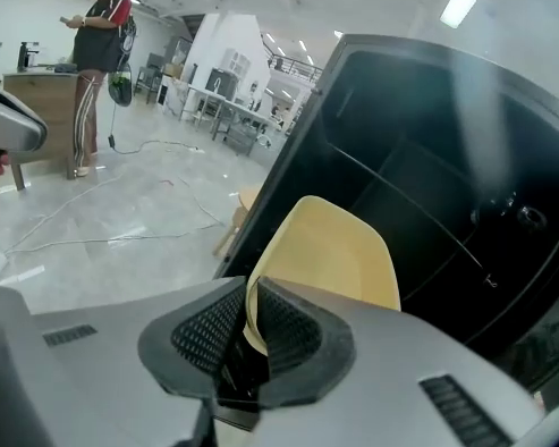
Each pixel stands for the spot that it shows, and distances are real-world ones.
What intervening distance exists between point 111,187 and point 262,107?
2.685 metres

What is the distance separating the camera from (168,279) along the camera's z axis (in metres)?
0.774

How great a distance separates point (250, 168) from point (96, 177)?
6.357 ft

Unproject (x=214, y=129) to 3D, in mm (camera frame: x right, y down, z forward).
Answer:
(-1195, -1756, 2771)

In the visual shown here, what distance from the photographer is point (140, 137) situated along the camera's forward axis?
60.92 inches

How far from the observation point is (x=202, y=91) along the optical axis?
2.444 meters

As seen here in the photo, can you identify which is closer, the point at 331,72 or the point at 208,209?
the point at 331,72

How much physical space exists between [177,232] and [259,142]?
250.3cm

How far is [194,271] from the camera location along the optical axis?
89.1cm

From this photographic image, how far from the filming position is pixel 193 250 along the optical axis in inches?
38.93

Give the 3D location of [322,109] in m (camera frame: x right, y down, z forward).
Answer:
(0.067, -0.160, 0.212)

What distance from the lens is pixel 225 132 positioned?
2813 millimetres

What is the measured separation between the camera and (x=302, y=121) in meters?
0.235

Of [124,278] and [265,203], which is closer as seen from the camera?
[265,203]

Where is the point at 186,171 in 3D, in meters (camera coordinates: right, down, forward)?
(-0.966, -0.524, 1.565)

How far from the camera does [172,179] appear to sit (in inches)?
53.58

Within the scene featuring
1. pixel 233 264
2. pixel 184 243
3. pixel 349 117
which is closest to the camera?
pixel 349 117

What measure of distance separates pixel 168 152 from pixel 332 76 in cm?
212.1

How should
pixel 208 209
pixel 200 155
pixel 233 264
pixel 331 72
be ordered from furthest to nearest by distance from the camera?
1. pixel 200 155
2. pixel 208 209
3. pixel 233 264
4. pixel 331 72

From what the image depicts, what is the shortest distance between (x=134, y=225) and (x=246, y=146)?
7.781ft

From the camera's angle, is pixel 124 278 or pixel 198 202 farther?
pixel 198 202

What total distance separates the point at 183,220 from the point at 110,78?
131.9cm

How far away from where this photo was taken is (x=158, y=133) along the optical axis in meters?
1.880
